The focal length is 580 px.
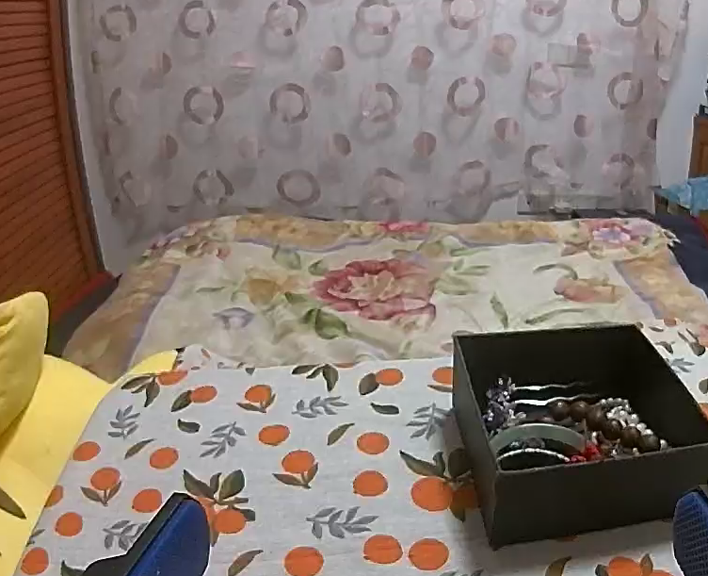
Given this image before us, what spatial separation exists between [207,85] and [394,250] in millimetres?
1132

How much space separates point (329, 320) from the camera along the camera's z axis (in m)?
1.089

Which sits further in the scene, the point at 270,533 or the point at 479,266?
the point at 479,266

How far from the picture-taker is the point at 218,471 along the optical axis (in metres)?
0.345

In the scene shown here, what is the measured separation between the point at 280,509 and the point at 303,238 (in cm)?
117.0

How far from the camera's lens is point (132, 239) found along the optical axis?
7.468ft

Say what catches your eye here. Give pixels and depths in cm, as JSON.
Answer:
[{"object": "black open box", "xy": [595, 493], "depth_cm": 25.8}, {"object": "floral bedspread", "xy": [388, 286], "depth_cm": 123.0}]

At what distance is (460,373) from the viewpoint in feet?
1.111

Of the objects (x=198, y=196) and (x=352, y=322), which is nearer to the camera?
(x=352, y=322)

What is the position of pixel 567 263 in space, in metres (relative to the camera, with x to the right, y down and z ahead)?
(0.489, -0.061, 1.272)

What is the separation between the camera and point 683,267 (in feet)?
3.969

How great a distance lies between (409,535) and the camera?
29.0 cm

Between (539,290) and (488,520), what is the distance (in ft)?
3.113

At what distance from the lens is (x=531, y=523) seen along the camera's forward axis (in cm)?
26.7

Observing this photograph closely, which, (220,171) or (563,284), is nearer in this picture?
(563,284)

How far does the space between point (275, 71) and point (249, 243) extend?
36.61 inches

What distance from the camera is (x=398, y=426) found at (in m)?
0.373

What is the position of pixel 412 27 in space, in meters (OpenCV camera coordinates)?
(0.185, -0.942, 1.942)
